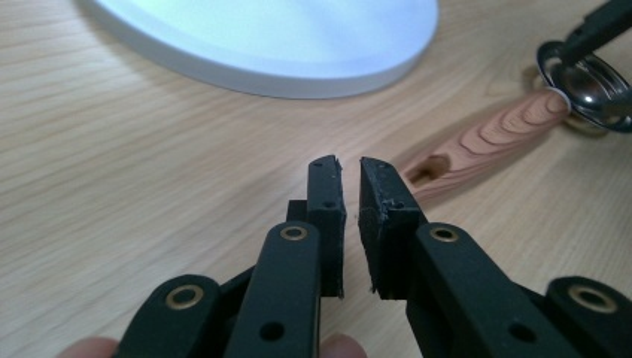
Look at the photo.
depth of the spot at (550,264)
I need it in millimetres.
~135 millimetres
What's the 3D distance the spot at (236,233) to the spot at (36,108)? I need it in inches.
~3.2 inches
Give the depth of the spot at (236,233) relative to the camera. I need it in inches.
~4.2 inches
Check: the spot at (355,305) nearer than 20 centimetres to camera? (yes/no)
Yes
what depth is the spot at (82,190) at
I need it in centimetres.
~10.2 centimetres
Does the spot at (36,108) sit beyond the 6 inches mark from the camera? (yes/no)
No
